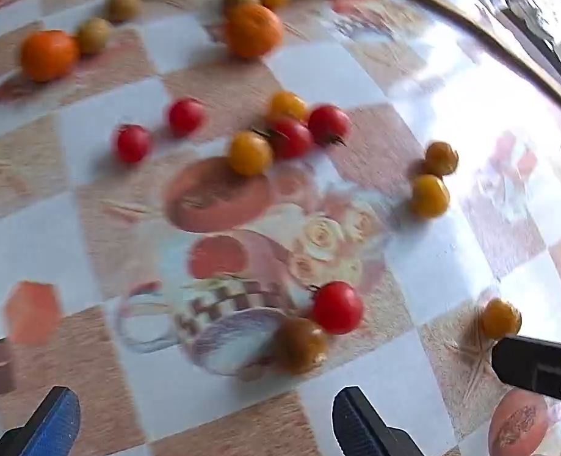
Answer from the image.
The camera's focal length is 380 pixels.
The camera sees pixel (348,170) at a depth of 199 mm.
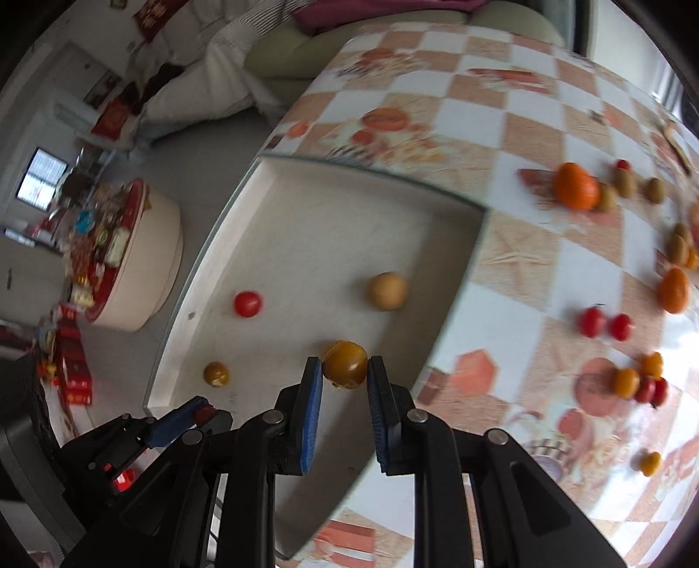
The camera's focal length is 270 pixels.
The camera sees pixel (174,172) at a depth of 1463 mm.
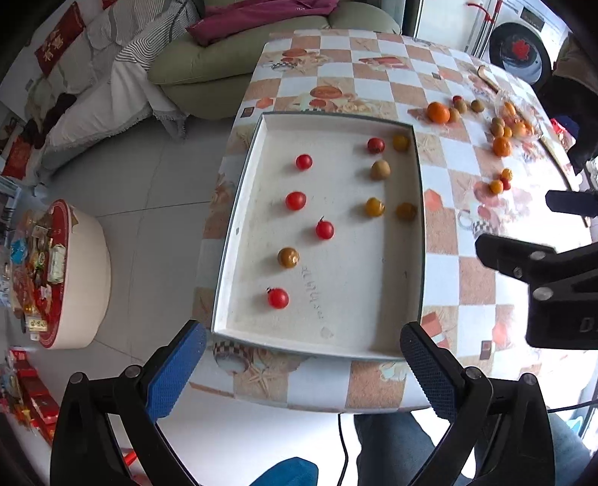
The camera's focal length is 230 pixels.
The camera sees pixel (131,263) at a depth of 929 mm.
